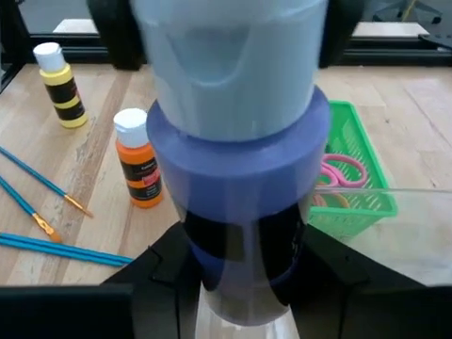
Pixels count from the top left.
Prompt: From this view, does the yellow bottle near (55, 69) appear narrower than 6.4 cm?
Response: yes

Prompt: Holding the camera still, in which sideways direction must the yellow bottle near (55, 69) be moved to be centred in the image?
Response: right

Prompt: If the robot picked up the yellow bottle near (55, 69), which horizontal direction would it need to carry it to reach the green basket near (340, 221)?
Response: right

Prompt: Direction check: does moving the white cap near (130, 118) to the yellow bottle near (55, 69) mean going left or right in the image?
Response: left

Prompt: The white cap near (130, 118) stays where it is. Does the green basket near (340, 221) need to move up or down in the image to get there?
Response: up

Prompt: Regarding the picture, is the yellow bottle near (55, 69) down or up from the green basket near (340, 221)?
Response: up

